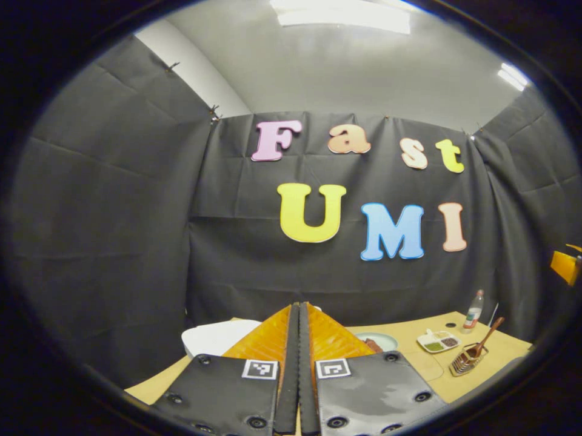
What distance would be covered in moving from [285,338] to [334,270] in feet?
2.751

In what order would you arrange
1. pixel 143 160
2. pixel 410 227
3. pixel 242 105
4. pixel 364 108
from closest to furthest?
pixel 143 160
pixel 410 227
pixel 364 108
pixel 242 105

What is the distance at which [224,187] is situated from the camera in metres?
1.091

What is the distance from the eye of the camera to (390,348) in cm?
48.2

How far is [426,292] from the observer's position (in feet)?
2.405

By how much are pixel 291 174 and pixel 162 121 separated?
2.704ft

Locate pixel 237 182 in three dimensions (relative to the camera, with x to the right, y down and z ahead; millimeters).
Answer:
(-310, -235, 1084)

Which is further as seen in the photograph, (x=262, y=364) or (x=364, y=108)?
(x=364, y=108)

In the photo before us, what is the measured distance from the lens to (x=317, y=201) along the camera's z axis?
3.192 ft

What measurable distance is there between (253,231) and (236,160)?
0.524 meters

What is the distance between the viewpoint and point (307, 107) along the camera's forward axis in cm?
251.8

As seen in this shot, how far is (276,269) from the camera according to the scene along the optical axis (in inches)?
36.36

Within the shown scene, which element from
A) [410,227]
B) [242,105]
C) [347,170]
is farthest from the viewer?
[242,105]

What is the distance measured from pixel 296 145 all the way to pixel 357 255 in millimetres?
775

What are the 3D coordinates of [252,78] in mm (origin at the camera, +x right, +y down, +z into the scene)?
(-546, -2206, 1989)

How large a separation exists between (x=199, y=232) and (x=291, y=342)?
43.11 inches

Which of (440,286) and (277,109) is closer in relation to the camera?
(440,286)

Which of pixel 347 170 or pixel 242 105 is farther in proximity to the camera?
pixel 242 105

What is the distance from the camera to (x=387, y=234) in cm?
87.3

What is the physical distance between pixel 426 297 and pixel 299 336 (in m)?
0.999

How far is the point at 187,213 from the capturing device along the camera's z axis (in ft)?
3.503

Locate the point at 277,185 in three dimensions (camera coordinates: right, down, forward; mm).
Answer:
(-71, -199, 1033)

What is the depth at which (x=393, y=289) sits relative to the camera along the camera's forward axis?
2.581 feet
